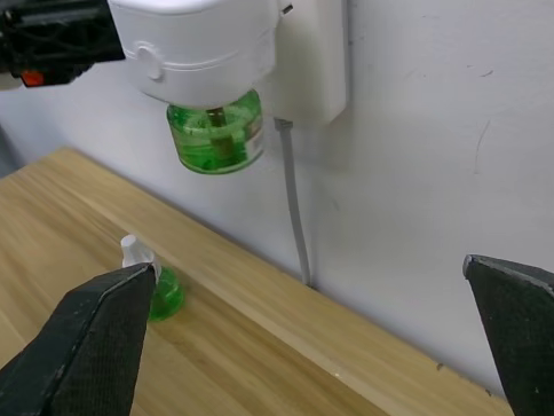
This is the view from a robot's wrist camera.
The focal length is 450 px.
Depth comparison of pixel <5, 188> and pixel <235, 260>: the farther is pixel <5, 188>.
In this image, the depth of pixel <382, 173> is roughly 24.1 cm.
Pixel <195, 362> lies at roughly 30.6 cm from the camera.
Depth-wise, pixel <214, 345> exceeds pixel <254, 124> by 10.6 cm.
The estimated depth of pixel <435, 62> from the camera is 18.9 cm.
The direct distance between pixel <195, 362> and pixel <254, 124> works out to 18.2 cm.
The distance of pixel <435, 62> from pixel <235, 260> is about 24.1 cm.
